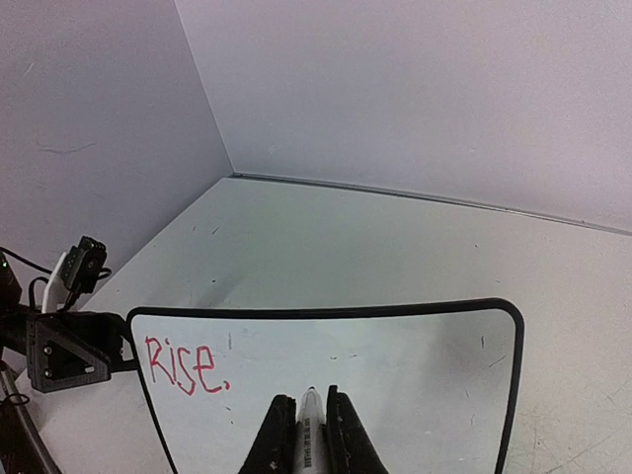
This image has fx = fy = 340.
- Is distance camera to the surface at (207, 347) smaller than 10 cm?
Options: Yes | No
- No
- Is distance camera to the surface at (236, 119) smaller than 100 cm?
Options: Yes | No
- Yes
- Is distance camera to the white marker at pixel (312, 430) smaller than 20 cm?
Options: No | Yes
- Yes
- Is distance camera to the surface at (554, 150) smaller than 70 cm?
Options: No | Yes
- Yes
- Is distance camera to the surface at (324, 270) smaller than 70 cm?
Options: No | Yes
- Yes
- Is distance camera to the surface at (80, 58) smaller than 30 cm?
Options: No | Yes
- No
